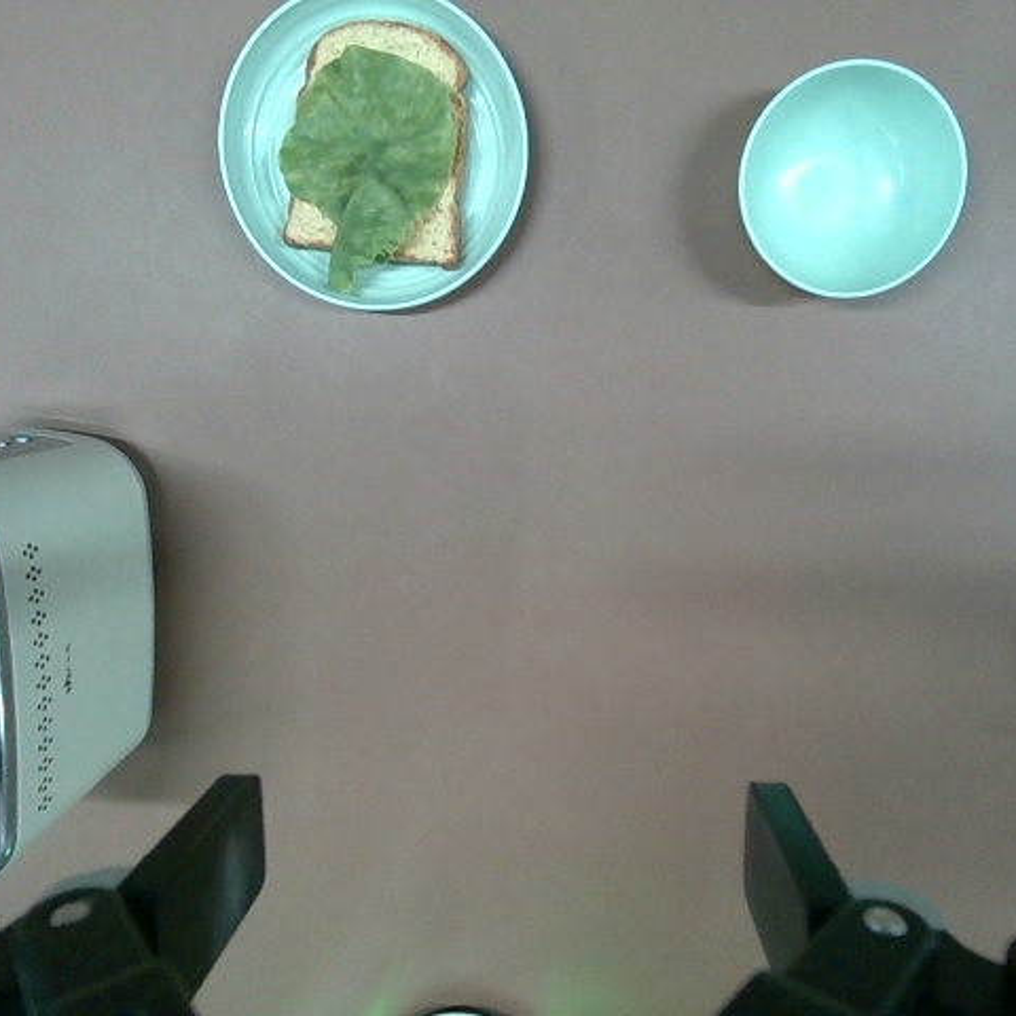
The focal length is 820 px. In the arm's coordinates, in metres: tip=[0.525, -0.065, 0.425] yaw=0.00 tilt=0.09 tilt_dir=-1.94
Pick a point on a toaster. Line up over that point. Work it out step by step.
Toaster: at (11, 534)
Where the gripper would land: (562, 499)
Offset right in the image: about -0.297 m
Offset up in the image: about 0.009 m (as if seen from straight overhead; perspective puts the point's pixel below the landing spot)
Image right, in the arm's axes = (cos(yaw), sin(yaw)) = (cos(0.00), sin(0.00)) = (1.000, 0.000)
Image up, in the arm's axes = (-sin(yaw), cos(yaw)) = (0.000, 1.000)
Move = offset right * image right + offset up * image up = -0.297 * (1.000, 0.000) + 0.009 * (0.000, 1.000) = (-0.297, 0.009) m
New position = tip + move = (0.525, -0.065) + (-0.297, 0.009) = (0.228, -0.056) m
Distance to move = sqrt((-0.297)^2 + 0.009^2) = 0.297 m
Lined up to begin with (within 0.02 m)? 0.297 >= 0.02, so no
